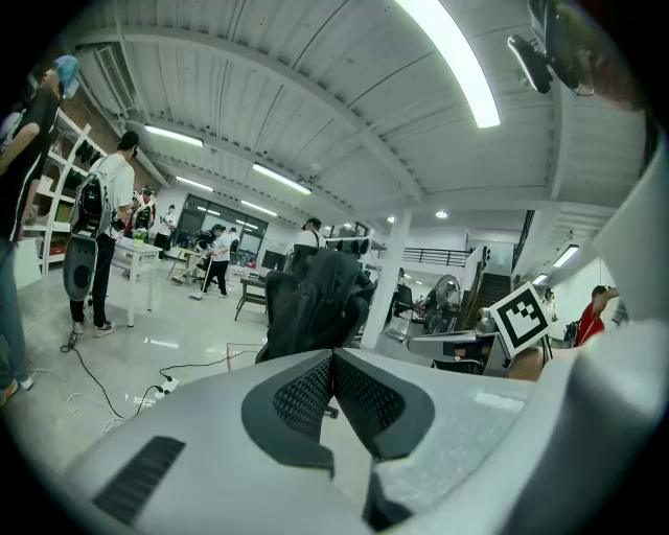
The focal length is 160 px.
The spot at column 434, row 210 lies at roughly 249 centimetres from the camera.
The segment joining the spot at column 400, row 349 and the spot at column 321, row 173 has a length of 362 centimetres.
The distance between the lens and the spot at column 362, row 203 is 362 centimetres.
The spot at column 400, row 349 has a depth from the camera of 245 centimetres.
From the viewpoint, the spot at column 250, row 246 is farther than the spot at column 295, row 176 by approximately 167 centimetres.
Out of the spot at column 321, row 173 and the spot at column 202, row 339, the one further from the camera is the spot at column 321, row 173.
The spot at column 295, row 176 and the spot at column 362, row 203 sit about 166 centimetres from each other.
